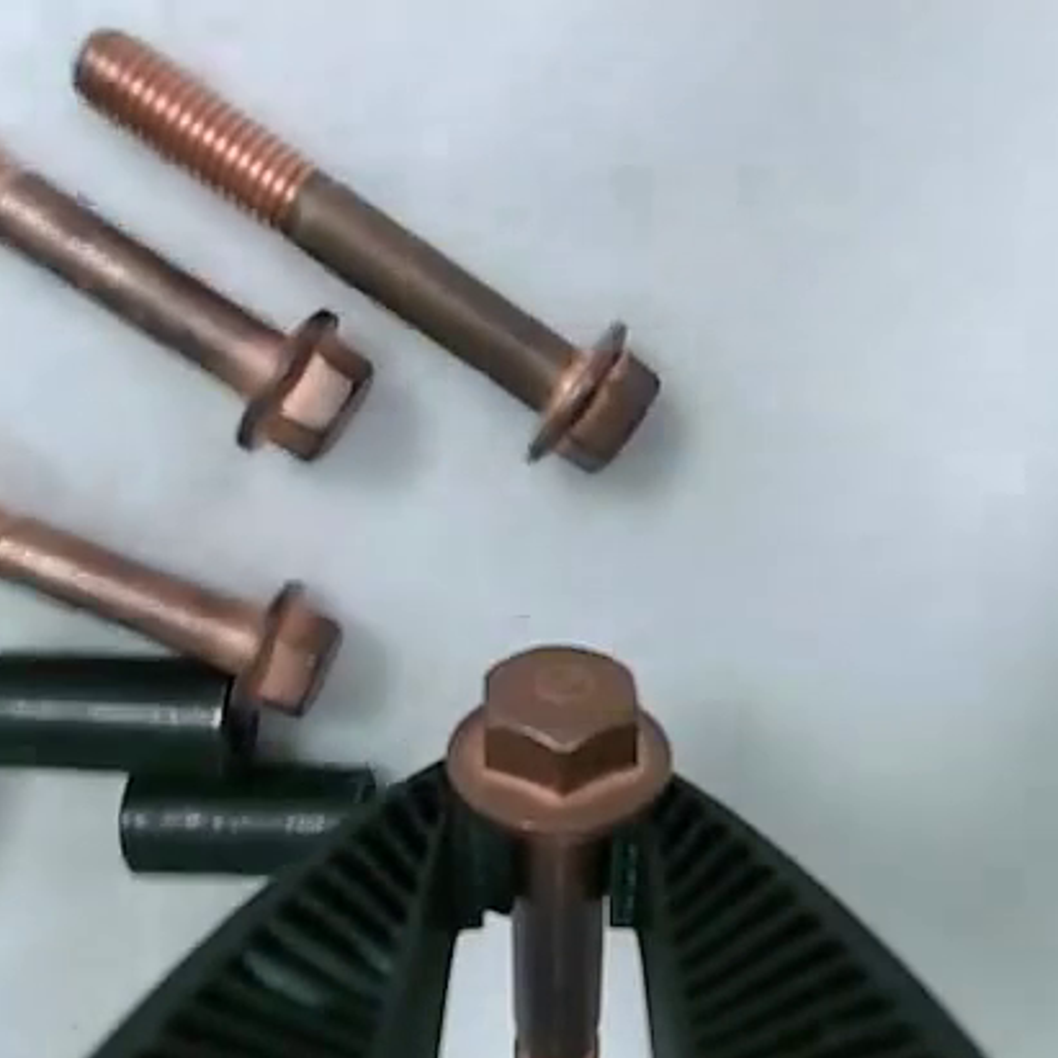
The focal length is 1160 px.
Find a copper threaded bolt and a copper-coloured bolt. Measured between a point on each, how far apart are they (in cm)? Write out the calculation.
Copper threaded bolt: at (279, 644), depth ≈ 16.0 cm
Copper-coloured bolt: at (593, 392), depth ≈ 14.4 cm
Offset in the image plane ≈ 5.4 cm
Depth offset = 16.0 - 14.4 = 1.6 cm
Straight-line distance = √(offset in the image plane² + depth offset²) = √(5.4² + 1.6²) = 5.6 cm
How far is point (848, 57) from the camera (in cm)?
14.0
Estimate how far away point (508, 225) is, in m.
0.149
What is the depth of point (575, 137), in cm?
14.4
